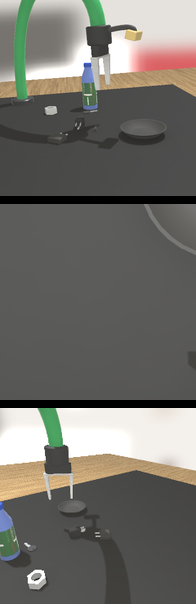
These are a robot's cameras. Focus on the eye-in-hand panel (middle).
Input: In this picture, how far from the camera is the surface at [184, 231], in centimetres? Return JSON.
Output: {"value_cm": 22.5}
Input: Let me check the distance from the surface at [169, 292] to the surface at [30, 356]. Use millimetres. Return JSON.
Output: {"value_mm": 155}
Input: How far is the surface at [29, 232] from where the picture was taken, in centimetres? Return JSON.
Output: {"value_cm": 27.7}
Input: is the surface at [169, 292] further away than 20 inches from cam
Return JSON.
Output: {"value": false}
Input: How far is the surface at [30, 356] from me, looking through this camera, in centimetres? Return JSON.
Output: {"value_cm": 31.0}
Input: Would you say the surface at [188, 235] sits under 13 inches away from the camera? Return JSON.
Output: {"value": true}
